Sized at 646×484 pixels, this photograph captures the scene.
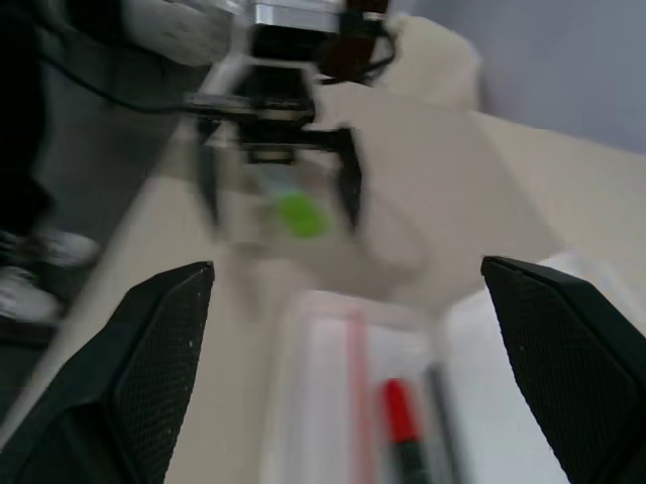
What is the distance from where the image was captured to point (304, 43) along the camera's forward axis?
22.2cm

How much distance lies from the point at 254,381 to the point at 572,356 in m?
0.17

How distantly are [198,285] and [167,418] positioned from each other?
0.03m

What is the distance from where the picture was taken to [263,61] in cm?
23.1

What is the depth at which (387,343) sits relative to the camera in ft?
0.78

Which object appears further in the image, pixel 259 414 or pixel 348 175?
pixel 348 175

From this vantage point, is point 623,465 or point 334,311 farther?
point 334,311

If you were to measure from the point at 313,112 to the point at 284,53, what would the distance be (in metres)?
0.04

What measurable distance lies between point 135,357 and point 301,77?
0.21 m

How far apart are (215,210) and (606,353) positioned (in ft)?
0.66

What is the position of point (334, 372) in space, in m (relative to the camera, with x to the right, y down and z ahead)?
(0.009, 0.073, 0.221)

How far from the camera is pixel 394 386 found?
203 mm

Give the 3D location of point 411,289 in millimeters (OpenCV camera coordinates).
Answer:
(66, 34, 282)

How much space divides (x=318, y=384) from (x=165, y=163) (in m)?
0.23

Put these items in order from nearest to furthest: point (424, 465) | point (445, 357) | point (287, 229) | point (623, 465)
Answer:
point (623, 465) → point (424, 465) → point (445, 357) → point (287, 229)

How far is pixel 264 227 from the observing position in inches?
11.71

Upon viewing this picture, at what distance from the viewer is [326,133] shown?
260 mm

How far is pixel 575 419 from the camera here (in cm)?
6.7

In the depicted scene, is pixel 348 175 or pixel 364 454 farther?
pixel 348 175

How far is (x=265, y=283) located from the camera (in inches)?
10.23

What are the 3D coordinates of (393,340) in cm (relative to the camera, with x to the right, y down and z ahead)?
(4.5, 6.0, 24.0)

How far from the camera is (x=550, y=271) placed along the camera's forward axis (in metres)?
0.08

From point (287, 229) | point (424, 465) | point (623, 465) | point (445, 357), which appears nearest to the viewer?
point (623, 465)
